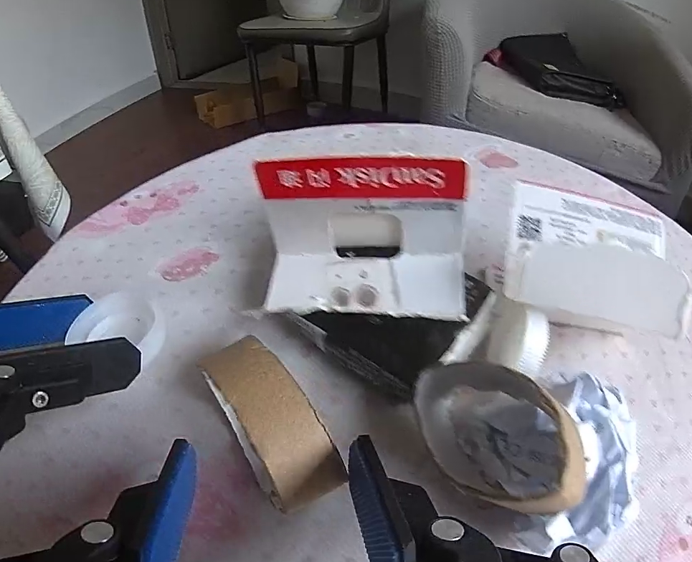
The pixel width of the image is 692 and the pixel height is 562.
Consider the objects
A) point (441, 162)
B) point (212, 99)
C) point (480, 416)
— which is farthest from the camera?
point (212, 99)

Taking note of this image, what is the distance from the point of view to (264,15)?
8.098 feet

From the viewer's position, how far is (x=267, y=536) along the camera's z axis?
0.12m

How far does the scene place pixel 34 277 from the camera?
20.4 centimetres

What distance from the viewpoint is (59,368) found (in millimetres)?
105

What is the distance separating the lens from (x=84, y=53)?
1.64m

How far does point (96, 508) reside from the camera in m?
0.12

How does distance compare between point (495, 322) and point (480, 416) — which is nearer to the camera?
point (480, 416)

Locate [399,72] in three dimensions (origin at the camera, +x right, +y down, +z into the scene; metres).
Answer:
(0.227, -0.791, 1.533)

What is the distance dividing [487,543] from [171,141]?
173.9 centimetres

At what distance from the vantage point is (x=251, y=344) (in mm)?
136

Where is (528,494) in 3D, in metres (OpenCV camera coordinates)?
(0.048, 0.051, 0.094)

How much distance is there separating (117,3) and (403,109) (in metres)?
1.50

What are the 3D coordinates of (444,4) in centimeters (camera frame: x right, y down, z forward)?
(23.7, -60.2, 80.9)

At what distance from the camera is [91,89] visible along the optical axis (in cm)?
176.5

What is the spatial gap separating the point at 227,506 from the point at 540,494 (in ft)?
0.31

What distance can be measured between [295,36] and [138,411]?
126.3 cm

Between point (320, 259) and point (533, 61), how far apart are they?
44.16 inches

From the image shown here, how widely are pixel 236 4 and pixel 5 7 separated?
1397mm

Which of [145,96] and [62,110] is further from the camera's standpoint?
[145,96]

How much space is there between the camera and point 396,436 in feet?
0.48

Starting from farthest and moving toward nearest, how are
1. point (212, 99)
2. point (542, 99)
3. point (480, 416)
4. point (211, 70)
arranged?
point (211, 70) > point (212, 99) > point (542, 99) > point (480, 416)

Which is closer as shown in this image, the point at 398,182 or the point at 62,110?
the point at 398,182
